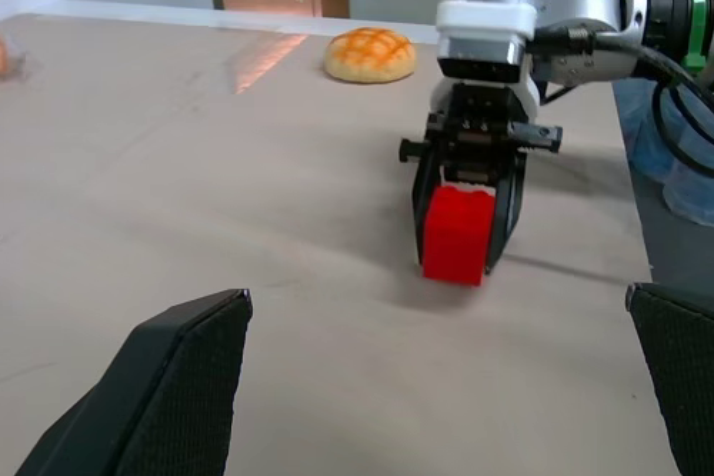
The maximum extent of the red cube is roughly 5 cm.
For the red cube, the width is 3 cm.
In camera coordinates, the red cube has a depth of 27 cm.
